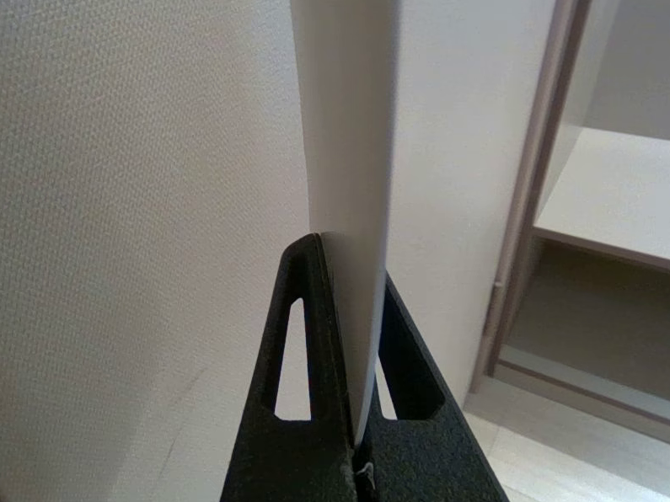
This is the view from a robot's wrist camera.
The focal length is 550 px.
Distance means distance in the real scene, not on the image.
Q: Distance, pixel [435, 282] to pixel [57, 317]?
A: 46.9 cm.
Q: What depth does the camera see pixel [57, 317] at?
A: 13.2 cm.
Q: Depth to pixel [177, 16], please.
A: 14.4 cm.
Q: Between pixel [603, 316] and pixel [231, 205], which is at greater depth?
A: Pixel [603, 316].
Q: how far away is pixel [435, 282] from the camera in this shot
A: 56.9 cm.
